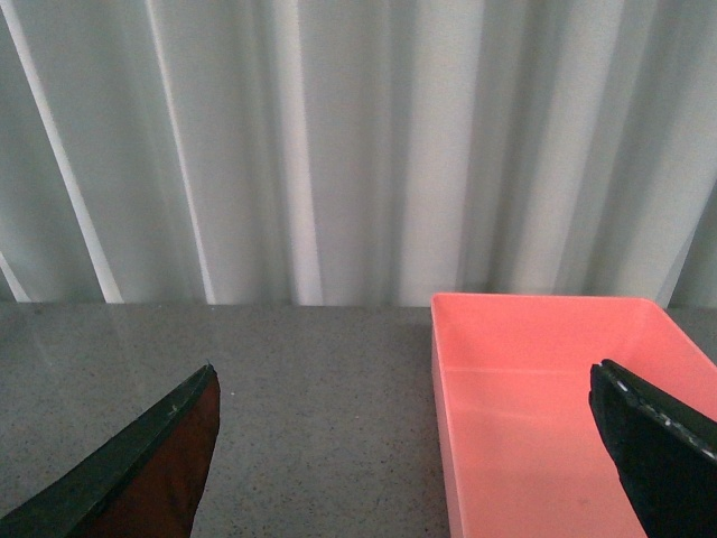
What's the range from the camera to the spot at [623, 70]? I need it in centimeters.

50.9

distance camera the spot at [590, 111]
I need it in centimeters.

50.3

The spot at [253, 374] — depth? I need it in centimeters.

54.2

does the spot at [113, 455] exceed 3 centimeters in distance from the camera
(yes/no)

yes

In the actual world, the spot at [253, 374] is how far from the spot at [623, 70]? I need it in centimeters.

56.3

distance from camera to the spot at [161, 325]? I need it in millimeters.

638

